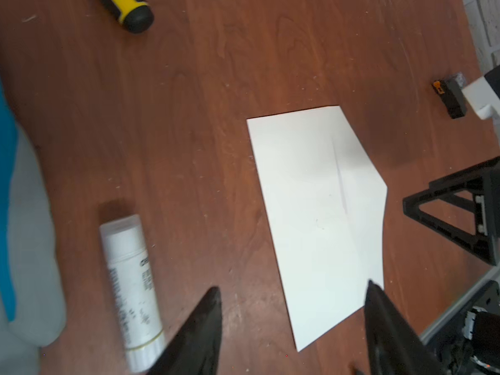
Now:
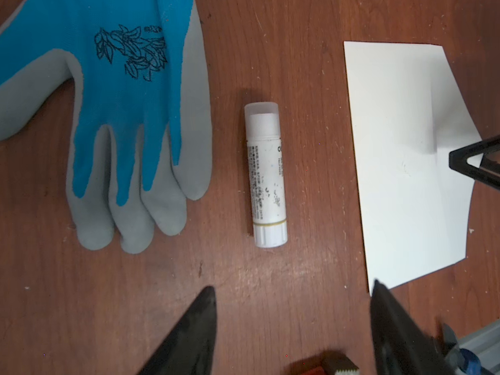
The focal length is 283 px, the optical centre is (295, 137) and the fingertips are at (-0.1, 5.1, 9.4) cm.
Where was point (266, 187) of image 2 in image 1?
[130, 309]
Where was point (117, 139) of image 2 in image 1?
out of view
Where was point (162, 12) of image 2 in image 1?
out of view
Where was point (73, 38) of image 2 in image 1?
out of view
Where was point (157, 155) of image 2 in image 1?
out of view
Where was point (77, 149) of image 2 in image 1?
out of view
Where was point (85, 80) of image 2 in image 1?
out of view
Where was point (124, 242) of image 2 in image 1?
out of view
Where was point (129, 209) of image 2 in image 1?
out of view
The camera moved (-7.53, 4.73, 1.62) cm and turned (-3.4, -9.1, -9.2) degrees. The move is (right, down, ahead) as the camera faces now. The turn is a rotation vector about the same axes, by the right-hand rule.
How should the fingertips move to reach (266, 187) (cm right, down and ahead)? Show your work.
Match in image 1: (130, 309)
Lens distortion: small
With the camera's turn undone = (130, 309) rotated by (3.4, 9.1, 9.2) degrees = (168, 253)
Shift in x = 168 - 266 = -98 px
Pixels from centre = 168 - 295 = -127 px
Depth = (focal length · move right - pixels from centre · move ahead) / shift = (283 · (-7.53) - (-127) · 1.62) / (-98) = (-2130.99 - (-205.74)) / (-98) = -1925.25 / (-98) = 19.6 cm
Right of the camera ≈ -2.0 cm
Down from the camera ≈ 3.2 cm
Offset = (right, down, depth) - fingertips = (-2.0, 3.2, 19.6) - (-0.1, 5.1, 9.4) = (-1.9, -1.9, 10.2) cm
Between the fingers? no
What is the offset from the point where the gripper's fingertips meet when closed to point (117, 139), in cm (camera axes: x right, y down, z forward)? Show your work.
Match in image 1: out of view, so can't triangulate
Estimated depth ≈ 16.6 cm
Right of the camera = (x - centre x) · depth / focal length = (117 - 295) · 16.6 / 283 = -10.4 cm
Down from the camera = (y - centre y) · depth / focal length = (139 - 137) · 16.6 / 283 = 0.1 cm
Offset = (right, down, depth) - fingertips = (-10.4, 0.1, 16.6) - (-0.1, 5.1, 9.4) = (-10.3, -5.0, 7.2) cm
Between the fingers? no
